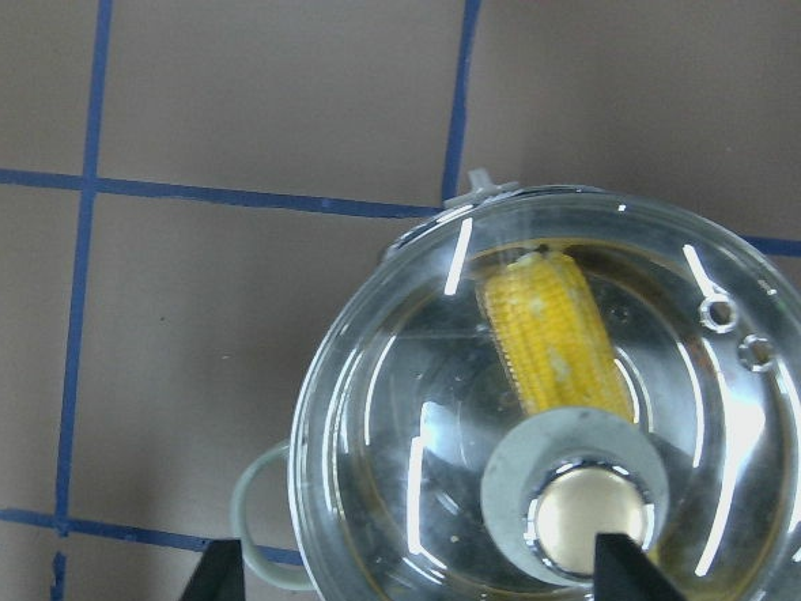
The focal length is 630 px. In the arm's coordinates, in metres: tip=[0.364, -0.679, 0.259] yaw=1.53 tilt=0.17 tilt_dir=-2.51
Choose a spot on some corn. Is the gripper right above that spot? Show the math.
Corn: at (539, 306)
Going straight down, the gripper lands at: (430, 432)
Error right in the image ≈ 0.055 m
Error up in the image ≈ 0.069 m
Image right, in the arm's axes = (cos(yaw), sin(yaw)) = (cos(1.53), sin(1.53)) = (0.041, 0.999)
Image up, in the arm's axes = (-sin(yaw), cos(yaw)) = (-0.999, 0.041)
Move = error right × image right + error up × image up = 0.055 × (0.041, 0.999) + 0.069 × (-0.999, 0.041) = (-0.067, 0.058) m
Goal = tip + move = (0.364, -0.679) + (-0.067, 0.058) = (0.297, -0.621) m
Length of the move = √((-0.067)² + 0.058²) = 0.089 m
Lined up (within 0.02 m)? 0.089 ≥ 0.02, so no
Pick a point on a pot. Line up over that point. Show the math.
Pot: at (563, 366)
Going straight down, the gripper lands at: (430, 432)
Error right in the image ≈ 0.066 m
Error up in the image ≈ 0.040 m
Image right, in the arm's axes = (cos(yaw), sin(yaw)) = (cos(1.53), sin(1.53)) = (0.041, 0.999)
Image up, in the arm's axes = (-sin(yaw), cos(yaw)) = (-0.999, 0.041)
Move = error right × image right + error up × image up = 0.066 × (0.041, 0.999) + 0.040 × (-0.999, 0.041) = (-0.037, 0.068) m
Goal = tip + move = (0.364, -0.679) + (-0.037, 0.068) = (0.327, -0.611) m
Length of the move = √((-0.037)² + 0.068²) = 0.077 m
Lined up before the move (within 0.02 m)? 0.077 ≥ 0.02, so no
